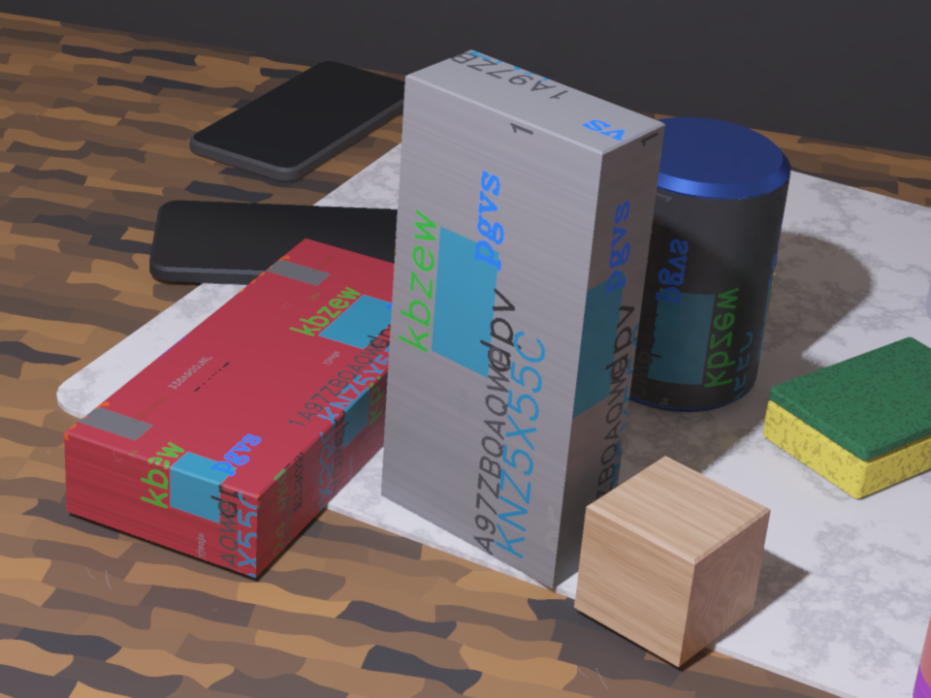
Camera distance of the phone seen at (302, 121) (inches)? 43.2 inches
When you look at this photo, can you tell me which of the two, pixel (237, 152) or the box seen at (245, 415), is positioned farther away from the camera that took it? pixel (237, 152)
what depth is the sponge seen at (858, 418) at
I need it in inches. 32.9 inches
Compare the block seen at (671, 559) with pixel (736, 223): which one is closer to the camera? the block seen at (671, 559)
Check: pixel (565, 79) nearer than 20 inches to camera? no
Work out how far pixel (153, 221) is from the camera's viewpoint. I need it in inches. 39.4 inches
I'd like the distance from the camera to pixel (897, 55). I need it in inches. 52.8 inches
